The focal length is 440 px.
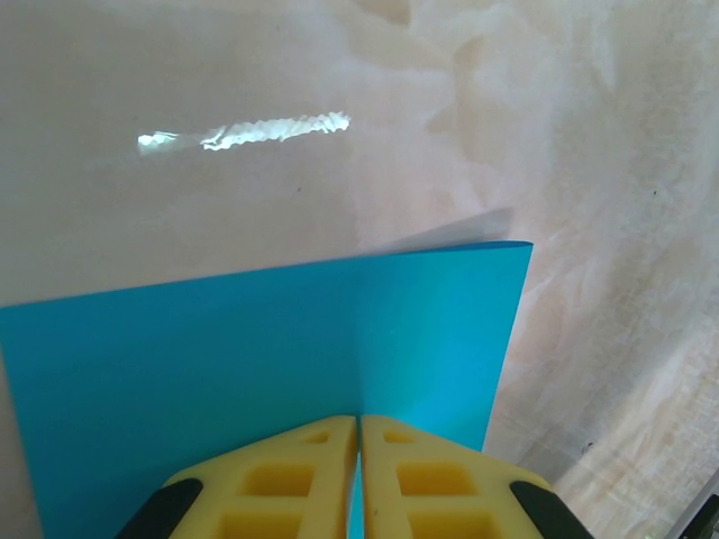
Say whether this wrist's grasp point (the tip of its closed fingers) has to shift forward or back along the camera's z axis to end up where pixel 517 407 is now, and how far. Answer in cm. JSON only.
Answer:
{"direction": "forward", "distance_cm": 4.1}

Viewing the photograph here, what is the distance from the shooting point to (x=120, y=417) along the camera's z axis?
62 mm

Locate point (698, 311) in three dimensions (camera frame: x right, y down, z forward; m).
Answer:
(0.171, 0.019, 0.216)

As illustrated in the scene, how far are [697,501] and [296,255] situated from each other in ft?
1.652

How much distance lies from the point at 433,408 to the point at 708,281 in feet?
0.614

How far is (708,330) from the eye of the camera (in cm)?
23.8

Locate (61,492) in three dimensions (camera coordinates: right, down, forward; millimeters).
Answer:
(-41, 31, 61)

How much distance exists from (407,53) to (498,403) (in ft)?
0.320

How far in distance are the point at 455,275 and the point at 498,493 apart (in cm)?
4.4

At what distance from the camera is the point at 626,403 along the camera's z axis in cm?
19.5

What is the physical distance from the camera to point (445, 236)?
0.299 feet

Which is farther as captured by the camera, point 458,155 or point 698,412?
point 698,412

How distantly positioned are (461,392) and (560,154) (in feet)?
0.206

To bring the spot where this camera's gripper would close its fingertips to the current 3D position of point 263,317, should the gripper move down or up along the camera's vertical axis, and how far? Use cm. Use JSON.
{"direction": "up", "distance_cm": 2.7}

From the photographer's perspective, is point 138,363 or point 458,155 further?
point 458,155

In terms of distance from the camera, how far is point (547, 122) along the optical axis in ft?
0.325

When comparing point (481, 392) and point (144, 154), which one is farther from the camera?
point (481, 392)

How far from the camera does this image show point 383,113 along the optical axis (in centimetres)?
7.3

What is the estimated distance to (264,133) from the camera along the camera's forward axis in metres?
0.062

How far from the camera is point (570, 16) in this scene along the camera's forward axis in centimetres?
9.2

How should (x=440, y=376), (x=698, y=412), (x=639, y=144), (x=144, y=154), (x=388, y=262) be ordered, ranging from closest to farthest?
1. (x=144, y=154)
2. (x=388, y=262)
3. (x=440, y=376)
4. (x=639, y=144)
5. (x=698, y=412)

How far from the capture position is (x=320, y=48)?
63mm

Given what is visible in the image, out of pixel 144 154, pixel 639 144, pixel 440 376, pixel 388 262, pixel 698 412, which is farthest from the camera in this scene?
pixel 698 412

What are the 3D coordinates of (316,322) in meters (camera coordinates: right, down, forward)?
(-0.006, 0.009, 0.077)

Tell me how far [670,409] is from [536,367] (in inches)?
6.62

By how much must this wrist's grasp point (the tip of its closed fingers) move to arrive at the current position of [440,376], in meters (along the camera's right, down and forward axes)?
(0.020, -0.010, 0.009)

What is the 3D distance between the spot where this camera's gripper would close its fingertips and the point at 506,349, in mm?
47
